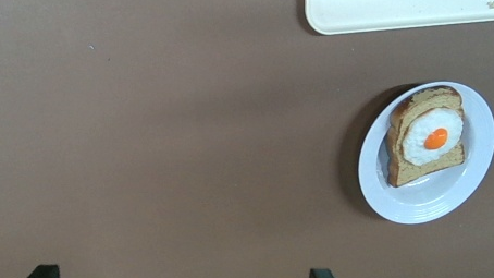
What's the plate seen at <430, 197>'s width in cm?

21.8 centimeters

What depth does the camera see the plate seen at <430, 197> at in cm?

64.7 centimeters

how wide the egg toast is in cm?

10.4 centimeters

